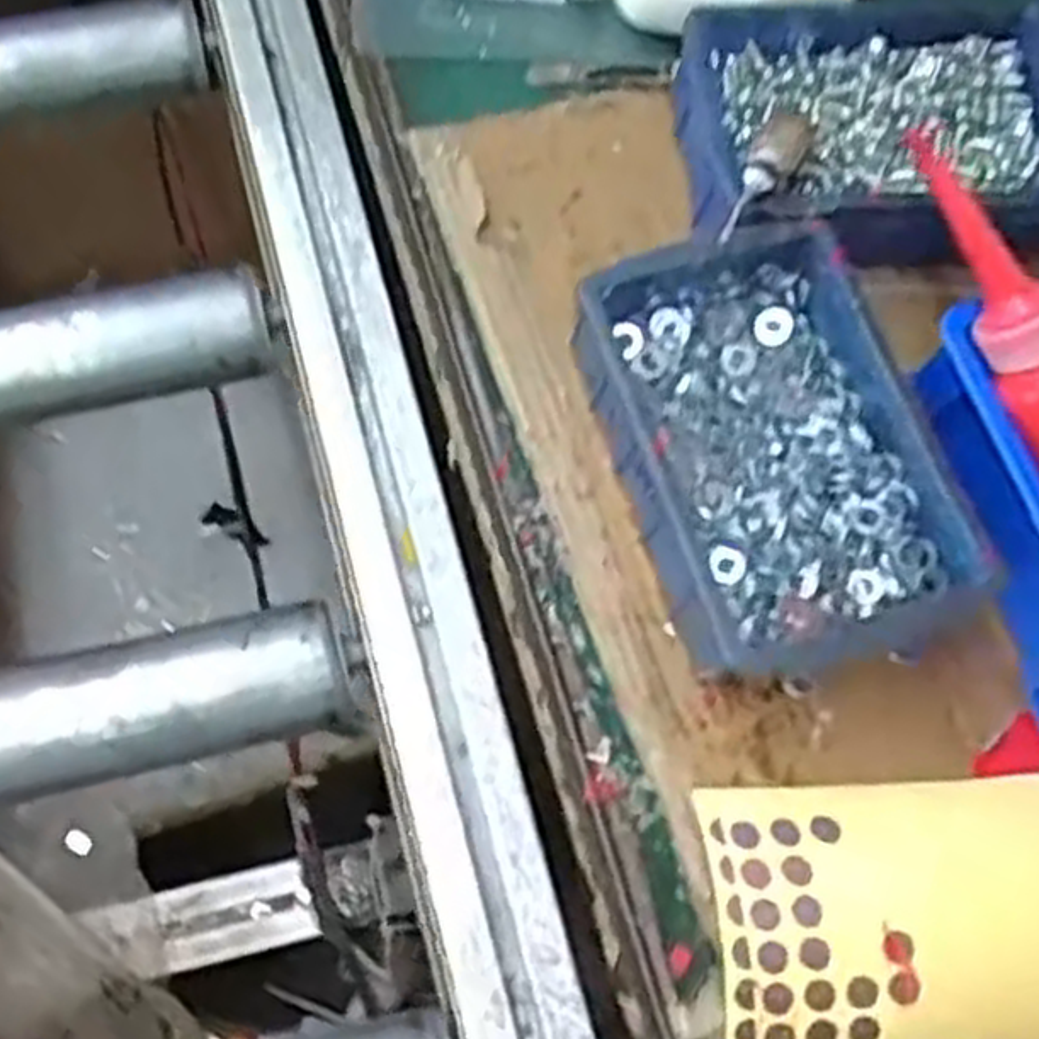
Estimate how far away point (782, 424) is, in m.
0.389
